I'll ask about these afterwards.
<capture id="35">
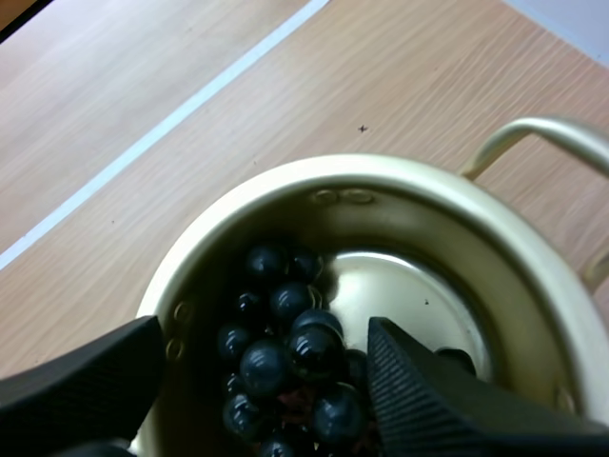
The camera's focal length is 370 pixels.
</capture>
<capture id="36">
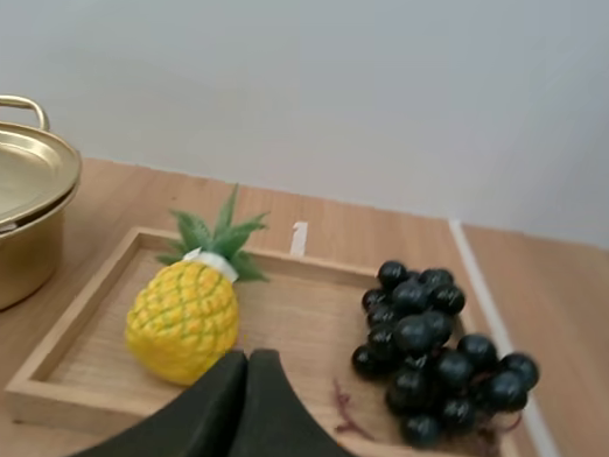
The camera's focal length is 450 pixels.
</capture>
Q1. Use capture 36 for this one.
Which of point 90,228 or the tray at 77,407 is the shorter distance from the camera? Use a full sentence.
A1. For point 90,228 versus the tray at 77,407, closer to the camera is the tray at 77,407.

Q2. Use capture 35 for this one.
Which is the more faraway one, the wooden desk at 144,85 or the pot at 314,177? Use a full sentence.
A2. Ranking the wooden desk at 144,85 and the pot at 314,177 by depth, the farther comes out as the wooden desk.

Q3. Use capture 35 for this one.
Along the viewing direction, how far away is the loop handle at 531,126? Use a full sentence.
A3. The loop handle at 531,126 appears at a camera distance of 11.2 cm.

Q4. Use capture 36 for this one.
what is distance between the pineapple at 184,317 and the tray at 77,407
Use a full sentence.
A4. distance from the pineapple at 184,317 to the tray at 77,407 is roughly 6.9 cm

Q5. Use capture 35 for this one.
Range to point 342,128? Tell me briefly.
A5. Along the camera's viewing axis, point 342,128 is 23.0 cm out.

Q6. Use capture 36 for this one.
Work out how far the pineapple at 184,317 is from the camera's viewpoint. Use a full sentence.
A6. From the look of it, the pineapple at 184,317 is 22.5 cm from the camera.

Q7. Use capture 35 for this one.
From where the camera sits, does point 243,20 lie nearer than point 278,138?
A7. No.

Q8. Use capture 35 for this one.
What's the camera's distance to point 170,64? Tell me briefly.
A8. Along the camera's viewing axis, point 170,64 is 28.8 cm out.

